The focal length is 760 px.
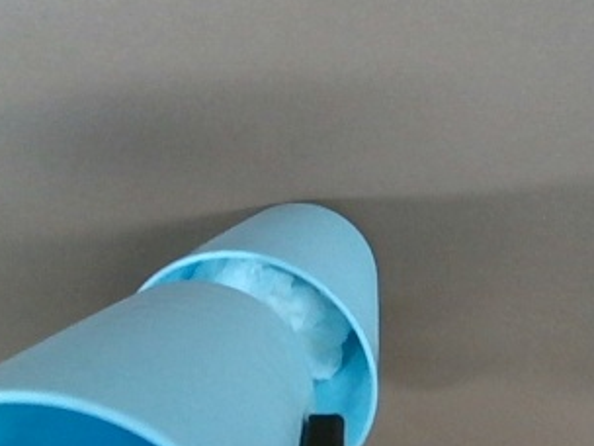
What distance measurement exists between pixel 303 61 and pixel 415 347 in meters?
0.115

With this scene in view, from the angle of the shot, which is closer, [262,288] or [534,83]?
[262,288]

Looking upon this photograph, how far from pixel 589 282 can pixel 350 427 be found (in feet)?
0.355

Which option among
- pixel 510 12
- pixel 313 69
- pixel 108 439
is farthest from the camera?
pixel 313 69

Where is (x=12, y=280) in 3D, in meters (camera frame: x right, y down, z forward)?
(-0.114, 0.023, 0.314)

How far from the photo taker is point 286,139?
277mm

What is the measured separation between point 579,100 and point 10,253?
0.225m

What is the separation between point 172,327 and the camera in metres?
0.147

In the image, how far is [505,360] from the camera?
0.934ft

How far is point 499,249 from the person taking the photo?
0.892 ft

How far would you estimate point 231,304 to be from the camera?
0.557 ft

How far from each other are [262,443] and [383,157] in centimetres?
15.6

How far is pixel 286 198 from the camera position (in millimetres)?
283

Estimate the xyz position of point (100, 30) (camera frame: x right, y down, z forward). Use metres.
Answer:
(-0.071, -0.070, 0.275)

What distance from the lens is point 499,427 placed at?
0.965 ft

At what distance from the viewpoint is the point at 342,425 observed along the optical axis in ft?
0.513

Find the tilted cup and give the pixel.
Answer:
(114,427)

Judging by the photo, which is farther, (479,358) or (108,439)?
(479,358)
